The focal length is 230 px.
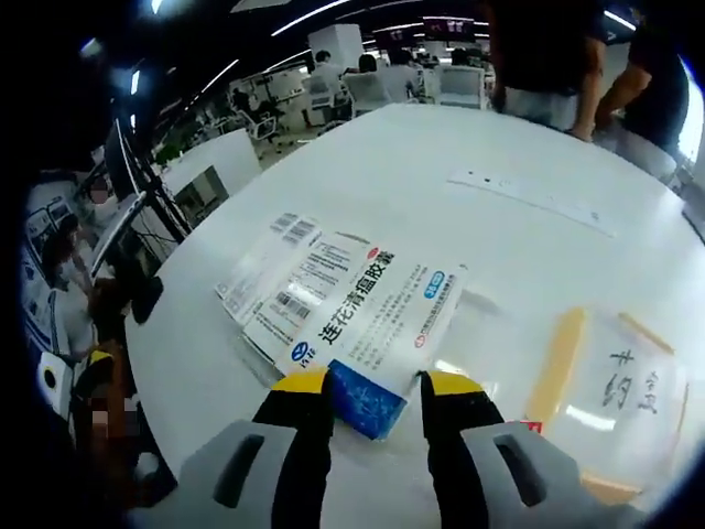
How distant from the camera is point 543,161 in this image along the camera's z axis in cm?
37.4

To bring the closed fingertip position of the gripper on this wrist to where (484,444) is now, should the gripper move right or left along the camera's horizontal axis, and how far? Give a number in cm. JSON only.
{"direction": "right", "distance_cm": 2.1}

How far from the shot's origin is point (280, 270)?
18.2 centimetres

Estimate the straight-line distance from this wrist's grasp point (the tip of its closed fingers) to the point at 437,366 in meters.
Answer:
0.069

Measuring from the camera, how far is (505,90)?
569 mm

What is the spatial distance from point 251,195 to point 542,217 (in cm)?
54.0

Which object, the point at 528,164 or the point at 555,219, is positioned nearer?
the point at 555,219

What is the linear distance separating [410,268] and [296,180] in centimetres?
37.1

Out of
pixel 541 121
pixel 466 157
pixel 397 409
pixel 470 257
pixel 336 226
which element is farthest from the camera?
pixel 541 121

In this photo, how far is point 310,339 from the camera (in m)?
0.141

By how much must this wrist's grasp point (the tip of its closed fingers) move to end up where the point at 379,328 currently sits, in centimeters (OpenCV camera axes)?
(-0.7, -1.8, 1.0)

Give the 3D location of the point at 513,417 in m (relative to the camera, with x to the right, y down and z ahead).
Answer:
(0.113, 0.120, 0.131)

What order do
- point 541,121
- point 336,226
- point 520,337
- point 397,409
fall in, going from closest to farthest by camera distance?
point 397,409 → point 520,337 → point 336,226 → point 541,121

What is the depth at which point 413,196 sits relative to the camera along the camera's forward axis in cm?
33.0

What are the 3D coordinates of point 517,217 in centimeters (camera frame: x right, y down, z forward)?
(19.8, -6.8, 27.0)

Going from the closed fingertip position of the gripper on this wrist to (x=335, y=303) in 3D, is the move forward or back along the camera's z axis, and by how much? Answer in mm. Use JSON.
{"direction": "forward", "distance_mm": 28}

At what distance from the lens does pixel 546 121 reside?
21.05 inches

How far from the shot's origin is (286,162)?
0.522 metres

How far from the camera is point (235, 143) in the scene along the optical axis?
139.8 cm

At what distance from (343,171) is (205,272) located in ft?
1.019

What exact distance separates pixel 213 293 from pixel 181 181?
1.719m

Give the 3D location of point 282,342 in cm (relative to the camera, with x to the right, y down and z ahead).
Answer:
(-6.2, 5.2, 14.6)

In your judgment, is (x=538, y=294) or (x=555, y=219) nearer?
(x=538, y=294)

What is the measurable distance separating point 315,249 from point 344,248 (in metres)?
0.025

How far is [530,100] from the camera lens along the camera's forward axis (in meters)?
0.529

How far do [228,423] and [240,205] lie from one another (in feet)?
1.342
